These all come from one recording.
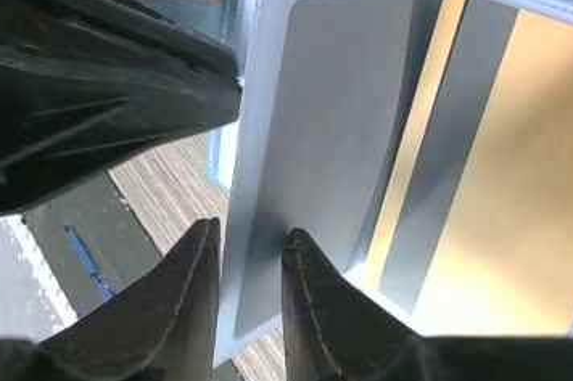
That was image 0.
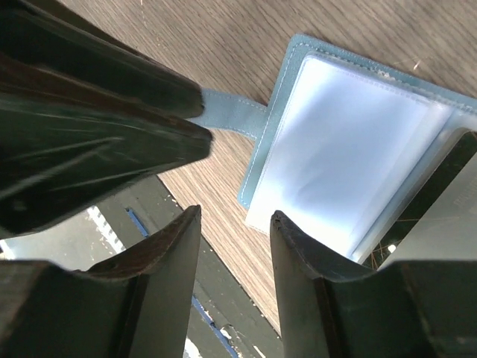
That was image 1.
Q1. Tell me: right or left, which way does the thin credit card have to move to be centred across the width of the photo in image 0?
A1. left

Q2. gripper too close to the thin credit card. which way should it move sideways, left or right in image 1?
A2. left

